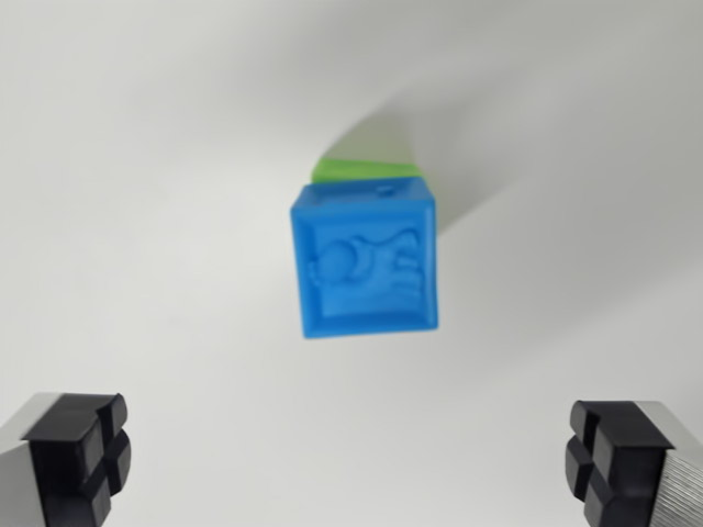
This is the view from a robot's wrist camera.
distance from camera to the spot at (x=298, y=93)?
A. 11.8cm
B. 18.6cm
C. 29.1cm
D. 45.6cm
C.
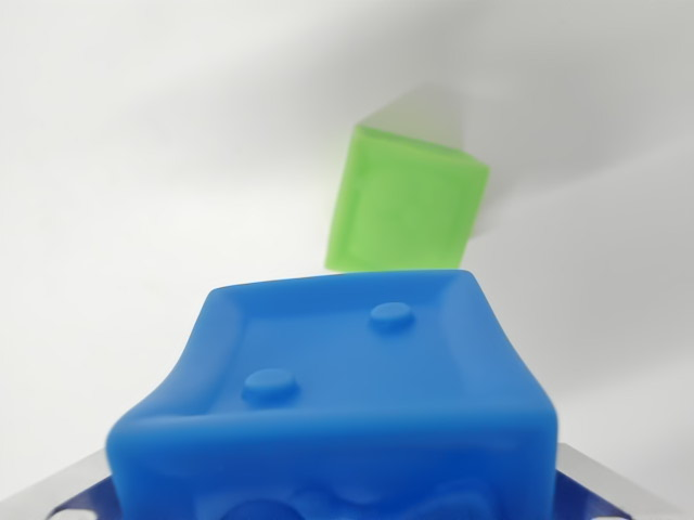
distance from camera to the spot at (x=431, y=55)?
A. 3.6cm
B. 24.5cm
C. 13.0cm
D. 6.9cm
B.
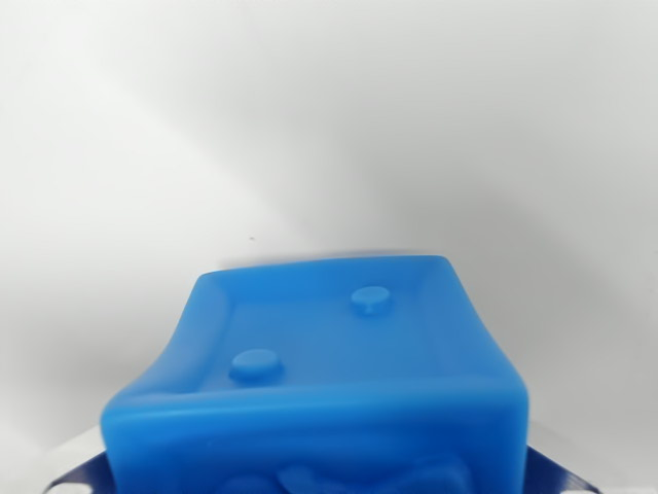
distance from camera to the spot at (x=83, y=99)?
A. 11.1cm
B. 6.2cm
A.
